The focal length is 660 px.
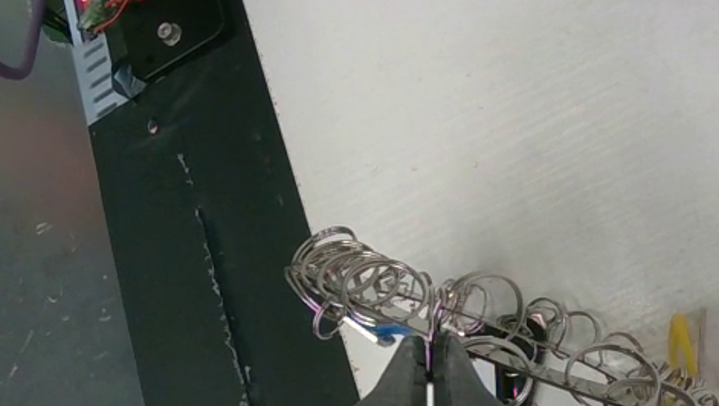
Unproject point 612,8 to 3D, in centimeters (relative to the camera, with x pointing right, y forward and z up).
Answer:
(11.5, 29.8, 8.9)

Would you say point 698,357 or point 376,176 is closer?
point 698,357

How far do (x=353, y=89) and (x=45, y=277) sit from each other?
0.230m

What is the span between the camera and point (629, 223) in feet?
0.896

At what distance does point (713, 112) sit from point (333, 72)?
189mm

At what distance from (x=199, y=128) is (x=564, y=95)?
0.679ft

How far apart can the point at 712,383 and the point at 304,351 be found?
19.1 cm

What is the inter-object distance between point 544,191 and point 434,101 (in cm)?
7.3

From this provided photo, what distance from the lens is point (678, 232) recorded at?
26.3cm

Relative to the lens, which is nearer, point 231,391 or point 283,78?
point 231,391

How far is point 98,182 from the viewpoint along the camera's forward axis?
0.424 m

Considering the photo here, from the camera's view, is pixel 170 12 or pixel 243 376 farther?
pixel 170 12

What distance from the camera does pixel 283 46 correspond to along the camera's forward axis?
1.241 ft

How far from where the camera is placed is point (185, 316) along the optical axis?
0.371m

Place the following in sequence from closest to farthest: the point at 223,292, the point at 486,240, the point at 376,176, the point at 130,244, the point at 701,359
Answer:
1. the point at 701,359
2. the point at 486,240
3. the point at 376,176
4. the point at 223,292
5. the point at 130,244

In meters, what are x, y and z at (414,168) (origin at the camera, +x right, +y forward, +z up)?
(0.028, 0.326, 0.016)

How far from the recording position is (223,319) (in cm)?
35.9

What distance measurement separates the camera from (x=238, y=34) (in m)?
0.395

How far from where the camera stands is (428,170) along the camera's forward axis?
32.2cm

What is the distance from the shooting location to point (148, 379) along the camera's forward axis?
0.374m

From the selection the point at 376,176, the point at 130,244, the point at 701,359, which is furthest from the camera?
the point at 130,244

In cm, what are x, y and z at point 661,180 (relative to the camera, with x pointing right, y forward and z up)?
(12.9, 27.1, 1.0)
